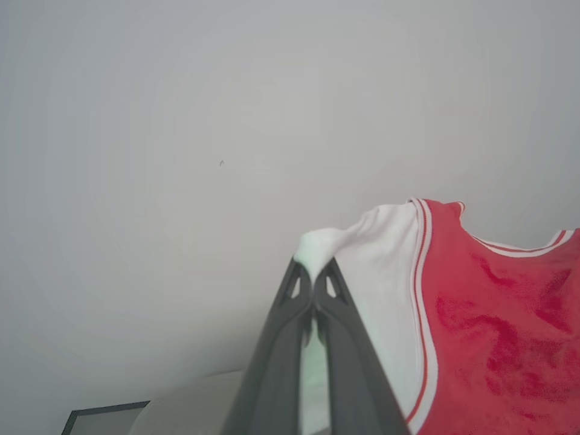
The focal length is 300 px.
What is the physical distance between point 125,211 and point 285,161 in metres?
0.245

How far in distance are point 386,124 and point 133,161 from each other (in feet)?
1.154

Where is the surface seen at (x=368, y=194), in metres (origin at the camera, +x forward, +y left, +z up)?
(0.462, -0.123, 0.037)

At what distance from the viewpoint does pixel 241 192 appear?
0.450 metres

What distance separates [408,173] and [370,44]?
0.193 meters

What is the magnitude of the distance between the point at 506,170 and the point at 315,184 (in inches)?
12.27

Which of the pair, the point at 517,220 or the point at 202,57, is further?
the point at 517,220

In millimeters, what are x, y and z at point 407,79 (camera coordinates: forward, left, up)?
(370, -153, 182)

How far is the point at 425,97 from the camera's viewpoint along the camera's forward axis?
0.381 meters

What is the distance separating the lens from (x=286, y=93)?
0.376m

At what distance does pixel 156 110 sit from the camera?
38.0 cm

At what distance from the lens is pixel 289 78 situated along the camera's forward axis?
14.37 inches

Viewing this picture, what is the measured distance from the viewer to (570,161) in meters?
0.434

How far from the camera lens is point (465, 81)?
0.375 m

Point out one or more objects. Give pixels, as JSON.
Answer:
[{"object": "garment", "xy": [536, 327]}]

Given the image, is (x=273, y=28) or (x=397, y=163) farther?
(x=397, y=163)

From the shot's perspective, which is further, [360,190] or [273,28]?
[360,190]

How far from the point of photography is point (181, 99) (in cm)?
37.6
